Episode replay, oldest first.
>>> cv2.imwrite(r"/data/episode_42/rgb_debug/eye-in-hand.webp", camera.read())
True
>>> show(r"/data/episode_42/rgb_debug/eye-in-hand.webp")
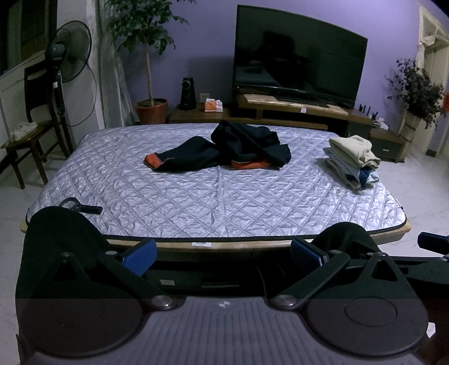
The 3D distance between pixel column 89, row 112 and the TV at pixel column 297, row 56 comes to 61.0 in.
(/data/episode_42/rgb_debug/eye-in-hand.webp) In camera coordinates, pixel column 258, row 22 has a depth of 41.5 in.
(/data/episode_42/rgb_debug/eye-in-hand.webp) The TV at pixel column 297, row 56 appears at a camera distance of 48.4 in.
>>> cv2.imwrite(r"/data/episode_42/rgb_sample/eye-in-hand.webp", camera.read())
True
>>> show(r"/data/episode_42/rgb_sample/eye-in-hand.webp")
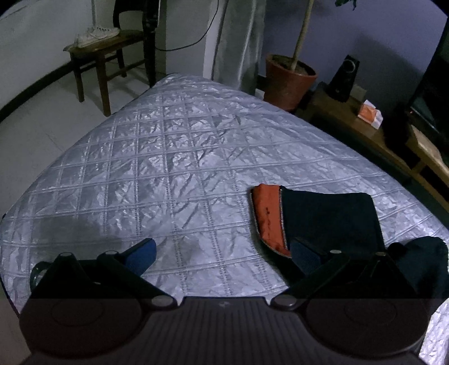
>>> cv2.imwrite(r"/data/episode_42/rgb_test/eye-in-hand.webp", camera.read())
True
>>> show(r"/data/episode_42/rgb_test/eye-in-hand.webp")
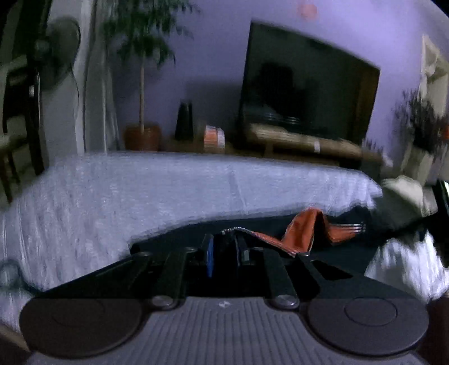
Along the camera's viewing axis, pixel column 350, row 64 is 43.4 in out.
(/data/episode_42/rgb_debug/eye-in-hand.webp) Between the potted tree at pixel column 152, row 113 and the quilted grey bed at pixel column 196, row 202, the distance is 40.5 in.
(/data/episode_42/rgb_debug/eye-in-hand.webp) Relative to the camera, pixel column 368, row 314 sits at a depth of 1.7 in.
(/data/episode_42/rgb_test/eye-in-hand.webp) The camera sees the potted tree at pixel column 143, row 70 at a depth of 38.8 in.
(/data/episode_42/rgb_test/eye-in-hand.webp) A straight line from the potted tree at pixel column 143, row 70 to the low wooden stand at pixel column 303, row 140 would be 40.8 in long.
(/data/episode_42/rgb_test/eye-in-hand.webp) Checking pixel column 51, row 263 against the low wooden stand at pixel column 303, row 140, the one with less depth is pixel column 51, row 263.
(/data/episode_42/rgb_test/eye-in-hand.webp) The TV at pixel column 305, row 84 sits 46.6 in from the camera.
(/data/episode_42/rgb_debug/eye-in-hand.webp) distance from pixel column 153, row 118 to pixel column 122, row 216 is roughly 40.7 in
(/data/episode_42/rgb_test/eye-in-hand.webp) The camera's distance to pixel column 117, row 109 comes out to 51.8 in.
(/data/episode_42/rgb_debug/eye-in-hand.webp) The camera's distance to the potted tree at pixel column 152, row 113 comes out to 51.6 in.
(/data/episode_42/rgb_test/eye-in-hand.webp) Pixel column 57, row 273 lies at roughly 9.7 in from the camera.
